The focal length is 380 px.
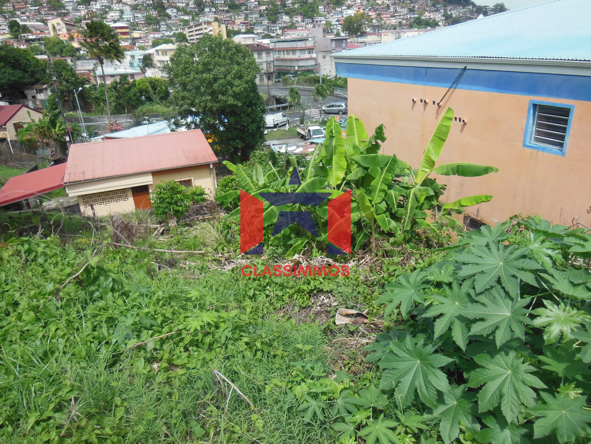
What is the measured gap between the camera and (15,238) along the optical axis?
5.53m

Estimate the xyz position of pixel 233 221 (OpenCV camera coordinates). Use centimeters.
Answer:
(-116, -1, 713)

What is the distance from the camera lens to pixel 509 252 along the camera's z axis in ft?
8.99

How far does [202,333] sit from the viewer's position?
355cm

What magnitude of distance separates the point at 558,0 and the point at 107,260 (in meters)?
10.6

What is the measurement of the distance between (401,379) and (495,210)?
6.05 meters

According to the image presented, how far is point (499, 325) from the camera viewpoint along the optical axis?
2.51 m

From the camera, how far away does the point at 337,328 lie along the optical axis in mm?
4102

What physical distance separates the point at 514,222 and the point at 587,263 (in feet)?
12.6

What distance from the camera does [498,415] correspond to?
2.66 meters

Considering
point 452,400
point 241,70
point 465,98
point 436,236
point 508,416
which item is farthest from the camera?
point 241,70

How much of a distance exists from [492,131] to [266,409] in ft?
22.1

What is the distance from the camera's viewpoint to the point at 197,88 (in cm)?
2089

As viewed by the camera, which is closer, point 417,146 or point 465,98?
point 465,98

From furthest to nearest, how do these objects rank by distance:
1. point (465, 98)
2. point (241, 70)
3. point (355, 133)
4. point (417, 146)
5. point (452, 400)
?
1. point (241, 70)
2. point (417, 146)
3. point (465, 98)
4. point (355, 133)
5. point (452, 400)

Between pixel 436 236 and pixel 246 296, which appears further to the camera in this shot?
pixel 436 236

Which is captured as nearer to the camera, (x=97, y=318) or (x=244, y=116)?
(x=97, y=318)

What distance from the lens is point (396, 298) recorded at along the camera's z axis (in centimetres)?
307

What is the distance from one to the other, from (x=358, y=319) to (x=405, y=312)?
1.32 m

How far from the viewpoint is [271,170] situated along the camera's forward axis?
7.55m

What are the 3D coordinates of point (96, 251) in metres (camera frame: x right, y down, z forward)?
(-2.96, 0.45, 5.73)

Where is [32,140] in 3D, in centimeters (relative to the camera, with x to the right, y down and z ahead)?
(-2075, -642, 3027)

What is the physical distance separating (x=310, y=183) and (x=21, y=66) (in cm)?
5307
